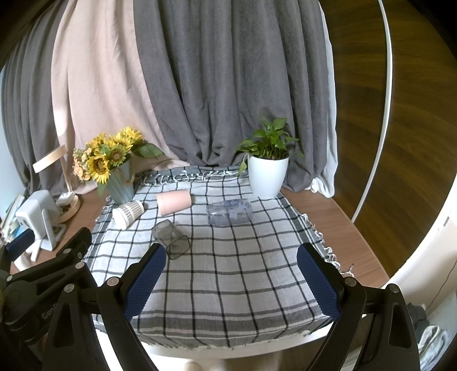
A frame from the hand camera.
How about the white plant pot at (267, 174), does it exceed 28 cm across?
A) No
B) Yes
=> A
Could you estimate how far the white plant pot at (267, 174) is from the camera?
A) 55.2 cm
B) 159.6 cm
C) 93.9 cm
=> A
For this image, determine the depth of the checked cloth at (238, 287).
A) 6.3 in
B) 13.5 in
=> B
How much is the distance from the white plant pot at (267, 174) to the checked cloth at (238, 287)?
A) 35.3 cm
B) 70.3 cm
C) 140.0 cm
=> A
